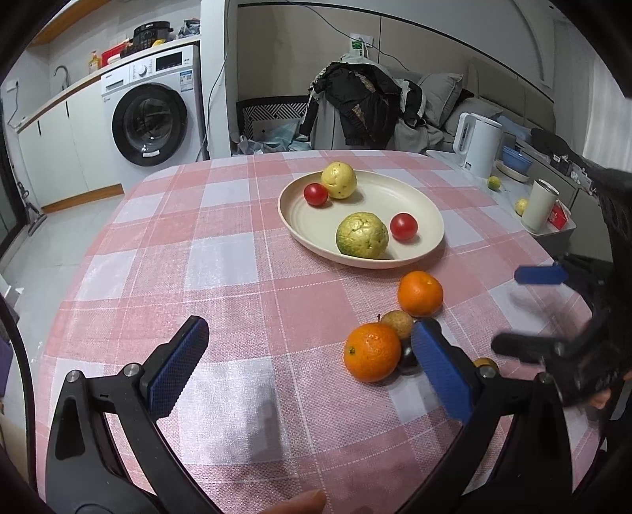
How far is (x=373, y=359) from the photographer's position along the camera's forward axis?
12.9 centimetres

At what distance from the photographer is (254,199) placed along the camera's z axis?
1.079 ft

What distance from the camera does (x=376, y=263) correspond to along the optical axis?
7.90 inches

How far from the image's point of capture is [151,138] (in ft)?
3.489

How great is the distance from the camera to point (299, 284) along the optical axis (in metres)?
0.215

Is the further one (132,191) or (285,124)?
(285,124)

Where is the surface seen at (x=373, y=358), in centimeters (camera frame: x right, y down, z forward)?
(3.8, 6.5, 12.9)

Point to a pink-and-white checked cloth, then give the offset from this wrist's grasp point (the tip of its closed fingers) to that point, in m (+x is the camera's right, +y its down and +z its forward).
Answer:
[221, 257], offset (-0.089, -0.025, 0.108)

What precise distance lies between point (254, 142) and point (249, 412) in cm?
143.0

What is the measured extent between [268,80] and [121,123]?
102.8cm

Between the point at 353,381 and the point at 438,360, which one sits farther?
the point at 353,381

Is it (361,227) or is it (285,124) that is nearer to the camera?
(361,227)

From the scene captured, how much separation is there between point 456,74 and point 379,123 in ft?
2.676

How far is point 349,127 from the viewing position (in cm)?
96.3

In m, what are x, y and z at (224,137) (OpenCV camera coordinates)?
(-0.458, -0.599, 1.169)

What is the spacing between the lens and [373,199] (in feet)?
1.080

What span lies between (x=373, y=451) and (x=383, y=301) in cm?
12.6

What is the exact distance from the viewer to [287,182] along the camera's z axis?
0.369m
